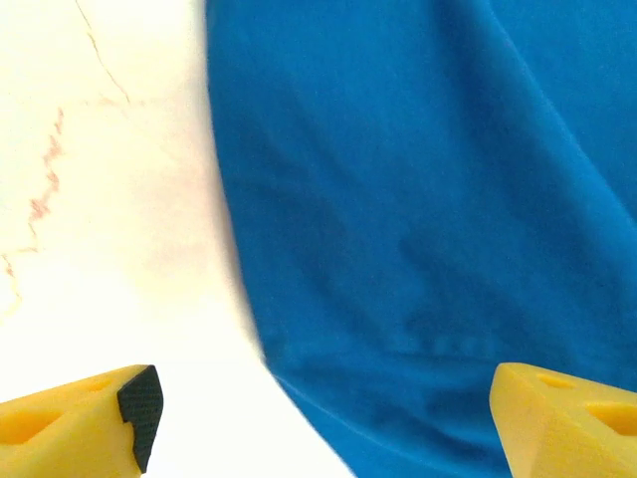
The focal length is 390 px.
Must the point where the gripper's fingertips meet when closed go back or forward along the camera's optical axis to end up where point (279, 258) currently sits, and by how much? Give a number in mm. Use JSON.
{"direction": "forward", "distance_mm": 84}

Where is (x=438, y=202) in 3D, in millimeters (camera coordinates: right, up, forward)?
(61, 18, 201)

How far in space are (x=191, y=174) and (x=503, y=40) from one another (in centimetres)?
17.4

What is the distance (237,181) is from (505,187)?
139 mm

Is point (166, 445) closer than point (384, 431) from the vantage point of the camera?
Yes

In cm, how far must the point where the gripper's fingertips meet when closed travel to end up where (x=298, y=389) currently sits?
8.8

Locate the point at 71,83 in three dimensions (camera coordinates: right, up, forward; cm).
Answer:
(-9.8, 6.2, 15.4)

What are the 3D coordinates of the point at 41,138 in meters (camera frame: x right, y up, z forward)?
(-0.107, 0.038, 0.149)

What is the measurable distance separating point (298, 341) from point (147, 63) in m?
0.14

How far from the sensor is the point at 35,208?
0.15 metres

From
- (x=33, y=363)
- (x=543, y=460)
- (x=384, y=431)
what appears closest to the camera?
(x=543, y=460)

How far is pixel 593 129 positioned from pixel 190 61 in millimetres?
250

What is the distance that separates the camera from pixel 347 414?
17.9cm

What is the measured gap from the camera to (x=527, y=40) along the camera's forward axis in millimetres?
241

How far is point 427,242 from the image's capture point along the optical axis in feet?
0.65

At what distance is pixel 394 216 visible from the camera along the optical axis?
0.638 ft

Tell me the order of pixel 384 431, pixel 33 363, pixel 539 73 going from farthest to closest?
pixel 539 73
pixel 384 431
pixel 33 363

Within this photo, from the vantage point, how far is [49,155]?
0.15 meters

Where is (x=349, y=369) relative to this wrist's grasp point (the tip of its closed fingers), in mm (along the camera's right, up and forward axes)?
(13, -26, 87)

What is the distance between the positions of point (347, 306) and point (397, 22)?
14.9cm

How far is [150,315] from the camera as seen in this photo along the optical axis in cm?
15.7

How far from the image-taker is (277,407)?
0.17 metres

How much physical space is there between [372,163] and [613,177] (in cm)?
17.6

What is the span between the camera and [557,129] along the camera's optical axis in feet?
0.68

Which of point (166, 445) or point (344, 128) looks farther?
point (344, 128)

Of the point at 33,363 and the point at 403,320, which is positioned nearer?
the point at 33,363

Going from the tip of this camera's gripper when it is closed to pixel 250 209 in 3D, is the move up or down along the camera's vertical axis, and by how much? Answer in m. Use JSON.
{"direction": "up", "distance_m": 0.048}
